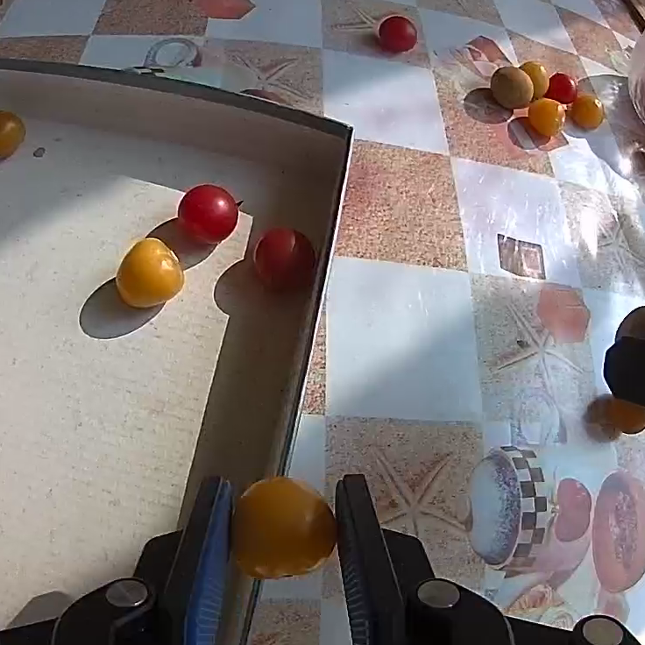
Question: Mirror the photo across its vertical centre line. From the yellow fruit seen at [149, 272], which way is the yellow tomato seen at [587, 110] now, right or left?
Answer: Left.

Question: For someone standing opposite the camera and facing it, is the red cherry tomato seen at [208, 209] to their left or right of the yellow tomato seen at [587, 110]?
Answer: Right.

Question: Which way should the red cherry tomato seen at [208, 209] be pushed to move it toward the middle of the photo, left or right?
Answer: Right.

